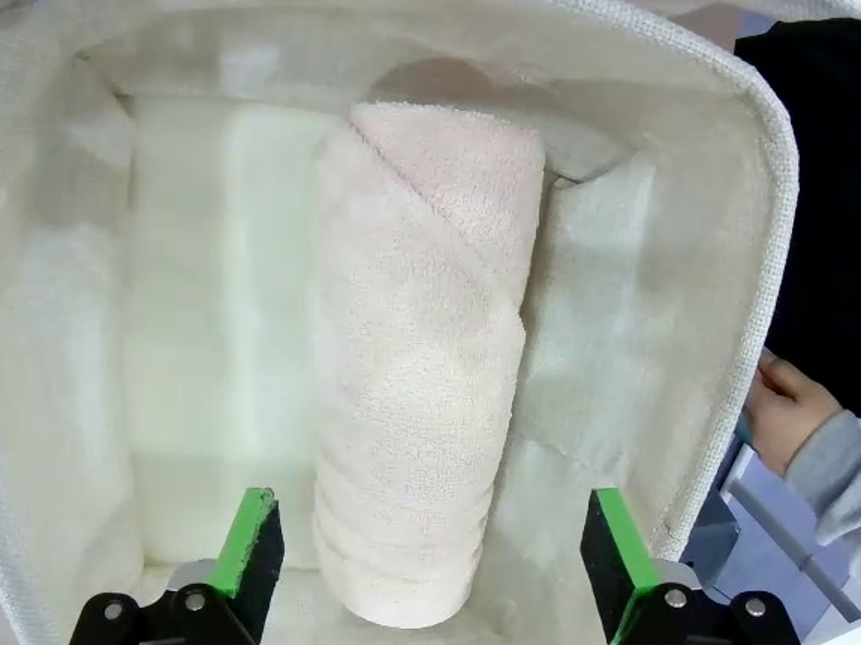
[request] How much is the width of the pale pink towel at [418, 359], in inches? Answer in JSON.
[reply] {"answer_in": 2.7}
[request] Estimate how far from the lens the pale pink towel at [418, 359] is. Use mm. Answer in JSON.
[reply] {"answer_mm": 170}
